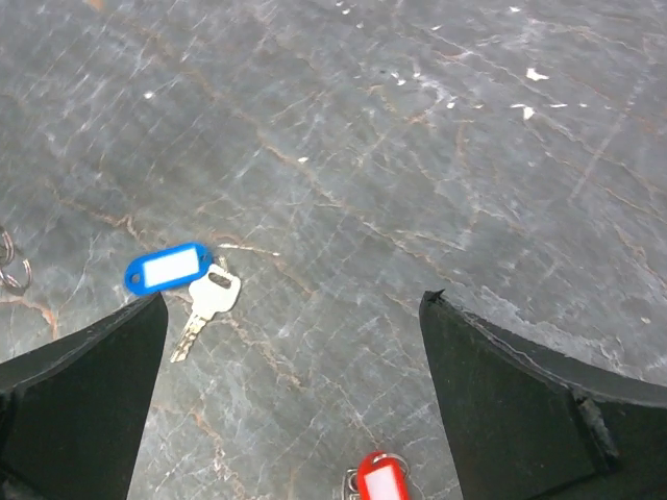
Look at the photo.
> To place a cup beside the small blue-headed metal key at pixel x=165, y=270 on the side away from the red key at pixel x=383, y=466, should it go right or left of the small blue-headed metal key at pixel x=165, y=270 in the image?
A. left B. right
A
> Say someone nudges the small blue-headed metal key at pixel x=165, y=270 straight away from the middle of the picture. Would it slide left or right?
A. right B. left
B
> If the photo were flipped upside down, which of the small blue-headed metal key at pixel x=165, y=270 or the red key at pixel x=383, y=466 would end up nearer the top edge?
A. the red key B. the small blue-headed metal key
A
